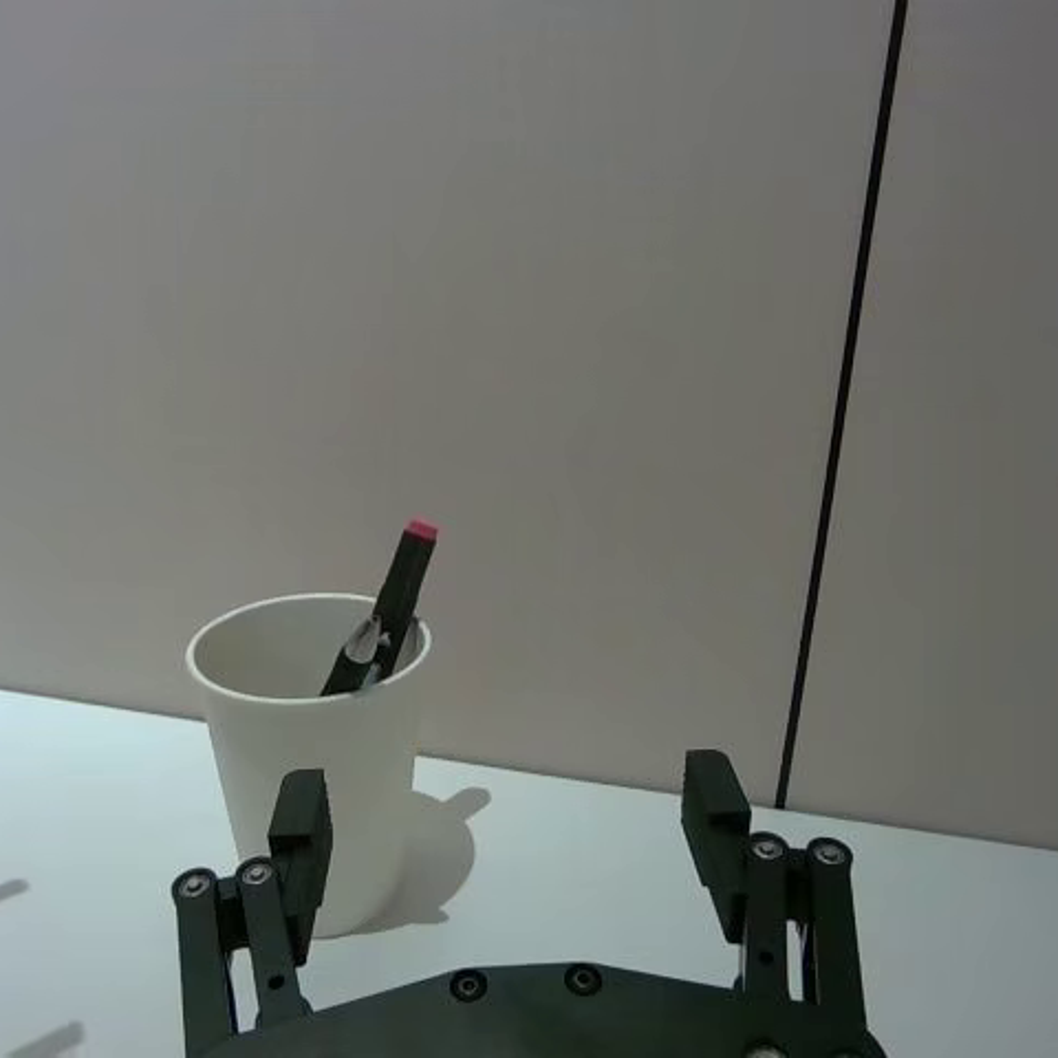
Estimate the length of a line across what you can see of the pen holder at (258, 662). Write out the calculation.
Actual size ≈ 7.1 cm
Opposite edges: (214, 750), (411, 774)
Size in pixels = √((411 − 214)² + (774 − 750)²) = 198 px
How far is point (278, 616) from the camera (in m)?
0.352
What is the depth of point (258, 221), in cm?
37.7
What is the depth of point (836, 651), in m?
0.377
